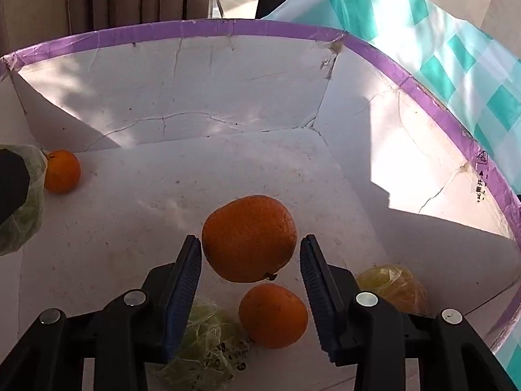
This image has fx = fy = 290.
How wide does the hand have to open to take the larger fruit at (249,237)?
~3 centimetres.
Now find how far the smaller fruit at (63,171) is from the larger fruit at (249,237).
~19 centimetres.
What distance separates the smaller fruit at (63,171) from the camera?
~20 centimetres.
